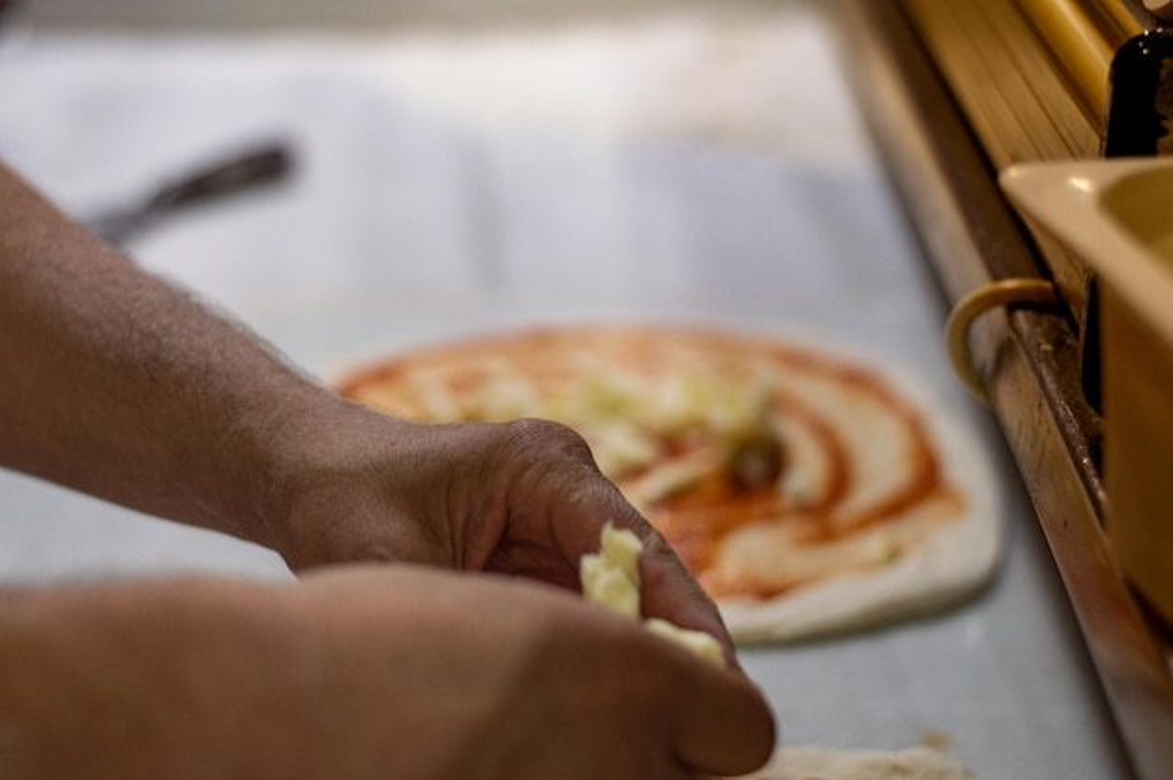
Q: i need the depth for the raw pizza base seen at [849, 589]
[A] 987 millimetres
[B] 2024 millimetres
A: A
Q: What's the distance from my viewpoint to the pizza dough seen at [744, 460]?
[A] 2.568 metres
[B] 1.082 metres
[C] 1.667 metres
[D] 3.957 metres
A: B
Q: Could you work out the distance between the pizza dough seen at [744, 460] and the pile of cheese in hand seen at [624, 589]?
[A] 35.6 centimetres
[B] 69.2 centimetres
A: A
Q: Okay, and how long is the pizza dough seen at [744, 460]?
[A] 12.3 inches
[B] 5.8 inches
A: A
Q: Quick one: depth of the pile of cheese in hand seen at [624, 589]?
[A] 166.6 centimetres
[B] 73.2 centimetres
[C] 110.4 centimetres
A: B
